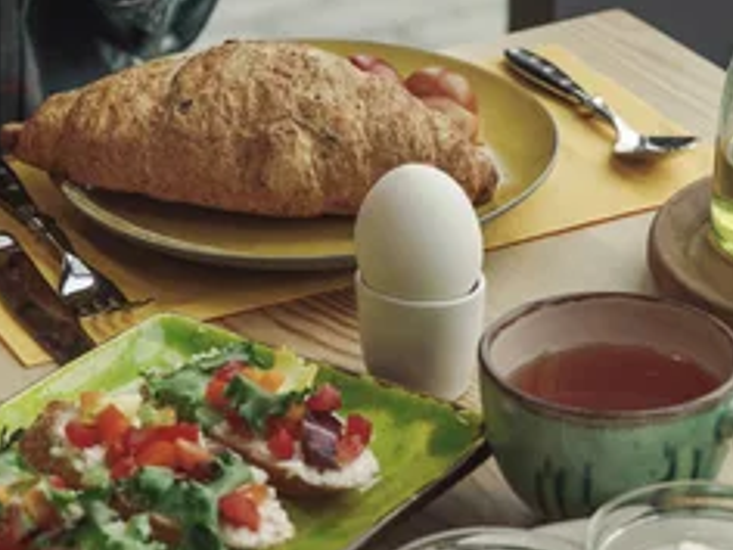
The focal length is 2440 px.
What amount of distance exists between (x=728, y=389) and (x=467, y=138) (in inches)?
15.4

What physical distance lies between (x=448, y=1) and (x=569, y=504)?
223 centimetres

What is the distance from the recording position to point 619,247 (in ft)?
5.00

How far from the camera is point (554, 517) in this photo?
1214mm

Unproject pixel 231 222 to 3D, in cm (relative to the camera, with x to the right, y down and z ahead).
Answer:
(-8, -3, 152)

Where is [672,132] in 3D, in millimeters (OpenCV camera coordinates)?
(208, -97, 1659)

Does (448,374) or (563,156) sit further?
(563,156)

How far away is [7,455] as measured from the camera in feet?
4.09

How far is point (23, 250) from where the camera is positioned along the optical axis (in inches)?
59.7

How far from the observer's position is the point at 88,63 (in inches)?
76.9

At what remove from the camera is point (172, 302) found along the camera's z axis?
4.78 feet

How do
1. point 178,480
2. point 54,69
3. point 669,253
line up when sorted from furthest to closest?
point 54,69, point 669,253, point 178,480

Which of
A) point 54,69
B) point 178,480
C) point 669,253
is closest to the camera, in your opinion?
point 178,480

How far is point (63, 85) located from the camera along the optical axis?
1.95 metres

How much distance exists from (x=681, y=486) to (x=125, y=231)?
1.57 feet

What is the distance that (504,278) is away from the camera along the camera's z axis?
148 cm

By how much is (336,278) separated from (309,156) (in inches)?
3.1

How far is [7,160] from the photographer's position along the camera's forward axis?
1632 millimetres

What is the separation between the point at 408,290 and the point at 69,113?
12.7 inches

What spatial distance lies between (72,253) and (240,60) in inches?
6.7

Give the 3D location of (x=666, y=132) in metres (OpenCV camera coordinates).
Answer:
(0.20, -0.10, 1.66)

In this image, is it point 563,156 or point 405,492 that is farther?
point 563,156

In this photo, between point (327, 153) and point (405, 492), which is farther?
point (327, 153)
